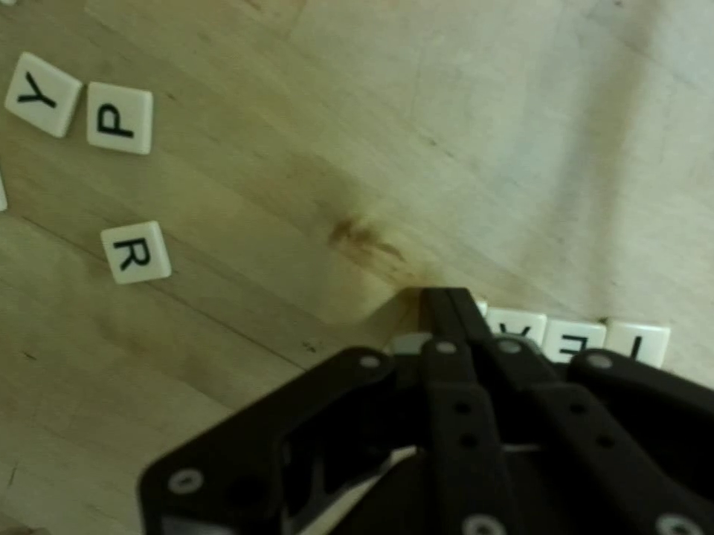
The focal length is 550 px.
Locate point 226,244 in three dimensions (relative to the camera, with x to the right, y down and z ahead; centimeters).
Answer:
(-4.2, -0.7, 17.6)

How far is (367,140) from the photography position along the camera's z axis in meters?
0.164

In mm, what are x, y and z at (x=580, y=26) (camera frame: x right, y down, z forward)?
(61, -66, 152)

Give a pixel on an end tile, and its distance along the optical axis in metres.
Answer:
(639, 342), 0.173 metres

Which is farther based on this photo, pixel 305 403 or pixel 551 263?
pixel 551 263

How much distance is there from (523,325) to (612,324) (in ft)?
0.089

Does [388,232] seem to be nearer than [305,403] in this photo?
No

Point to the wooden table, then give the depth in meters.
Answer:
(311, 111), 0.162 meters

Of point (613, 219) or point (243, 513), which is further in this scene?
point (613, 219)

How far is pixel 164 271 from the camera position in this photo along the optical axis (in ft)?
0.584

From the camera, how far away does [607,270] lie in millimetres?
171

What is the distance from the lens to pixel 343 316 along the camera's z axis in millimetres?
181

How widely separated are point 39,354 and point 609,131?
0.201m

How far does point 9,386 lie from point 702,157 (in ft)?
0.792

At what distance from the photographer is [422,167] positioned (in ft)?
0.542

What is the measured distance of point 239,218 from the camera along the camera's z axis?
0.173 metres

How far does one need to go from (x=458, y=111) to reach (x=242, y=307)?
9.3cm

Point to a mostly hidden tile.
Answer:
[482,306]

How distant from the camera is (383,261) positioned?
174 millimetres

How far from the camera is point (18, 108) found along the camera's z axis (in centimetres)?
16.3
